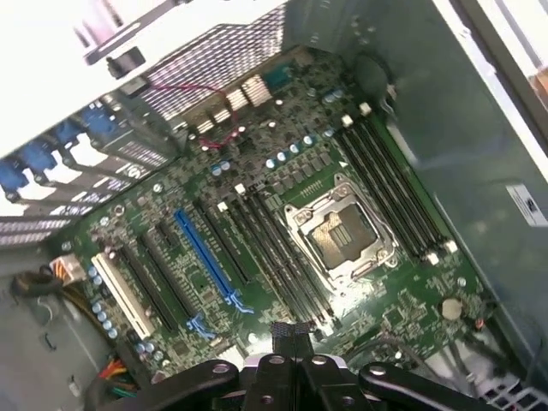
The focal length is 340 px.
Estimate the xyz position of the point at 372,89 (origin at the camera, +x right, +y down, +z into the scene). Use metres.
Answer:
(0.090, -0.110, 0.307)

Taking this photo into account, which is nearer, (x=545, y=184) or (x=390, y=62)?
(x=545, y=184)

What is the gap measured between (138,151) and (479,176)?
0.813 feet

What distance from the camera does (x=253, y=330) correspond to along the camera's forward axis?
1.042 ft

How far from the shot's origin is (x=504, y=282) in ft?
0.95

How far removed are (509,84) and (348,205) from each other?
0.17 meters

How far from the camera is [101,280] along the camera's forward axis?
0.31m

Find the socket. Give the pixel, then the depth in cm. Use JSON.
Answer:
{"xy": [342, 235], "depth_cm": 32.1}

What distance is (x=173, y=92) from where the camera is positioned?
24.0 cm

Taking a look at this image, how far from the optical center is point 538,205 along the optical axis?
0.20m

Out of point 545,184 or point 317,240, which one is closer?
point 545,184

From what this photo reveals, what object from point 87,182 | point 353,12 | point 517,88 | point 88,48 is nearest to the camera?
point 517,88

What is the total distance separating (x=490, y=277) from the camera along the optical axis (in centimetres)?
30.7

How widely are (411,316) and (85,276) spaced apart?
1.020 ft

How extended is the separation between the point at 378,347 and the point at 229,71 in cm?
28.0

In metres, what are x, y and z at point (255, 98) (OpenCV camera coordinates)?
(-0.015, -0.097, 0.292)

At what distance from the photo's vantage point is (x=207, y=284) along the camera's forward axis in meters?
0.32

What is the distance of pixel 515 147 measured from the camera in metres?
0.18
